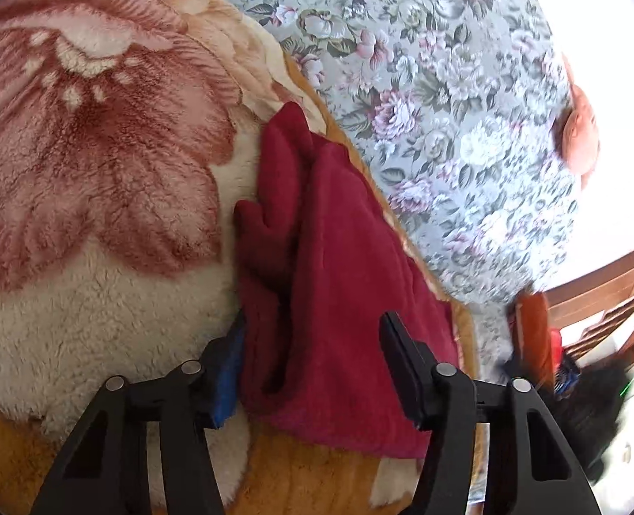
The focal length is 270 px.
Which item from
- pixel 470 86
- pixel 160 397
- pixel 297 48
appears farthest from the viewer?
pixel 470 86

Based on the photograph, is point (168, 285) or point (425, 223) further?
point (425, 223)

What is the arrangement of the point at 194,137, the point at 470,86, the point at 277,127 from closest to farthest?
the point at 194,137
the point at 277,127
the point at 470,86

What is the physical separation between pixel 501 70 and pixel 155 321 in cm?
59.9

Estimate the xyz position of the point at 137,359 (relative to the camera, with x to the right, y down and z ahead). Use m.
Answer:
(-0.062, 0.036, 0.075)

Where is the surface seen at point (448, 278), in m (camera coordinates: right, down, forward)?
(0.309, 0.051, 0.588)

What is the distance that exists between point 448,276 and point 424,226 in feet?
0.56

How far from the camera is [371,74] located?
1.075 feet

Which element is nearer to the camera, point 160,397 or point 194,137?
point 160,397

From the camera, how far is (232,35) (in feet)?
0.66

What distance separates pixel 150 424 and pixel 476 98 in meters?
0.57

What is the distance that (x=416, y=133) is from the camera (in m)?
0.39

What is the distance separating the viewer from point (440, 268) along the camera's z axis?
22.38 inches

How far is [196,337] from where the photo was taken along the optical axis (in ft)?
0.32

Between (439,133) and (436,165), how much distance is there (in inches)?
2.23

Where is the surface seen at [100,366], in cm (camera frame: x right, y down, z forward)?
(-7.0, 3.6, 6.2)

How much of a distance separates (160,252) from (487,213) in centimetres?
61.1

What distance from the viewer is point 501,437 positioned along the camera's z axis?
5.2 centimetres

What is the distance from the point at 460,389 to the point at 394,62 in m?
0.42

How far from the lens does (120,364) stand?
6.9 cm

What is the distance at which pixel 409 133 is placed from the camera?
38.5 cm

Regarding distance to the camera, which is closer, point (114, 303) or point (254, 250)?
point (114, 303)

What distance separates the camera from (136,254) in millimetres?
85
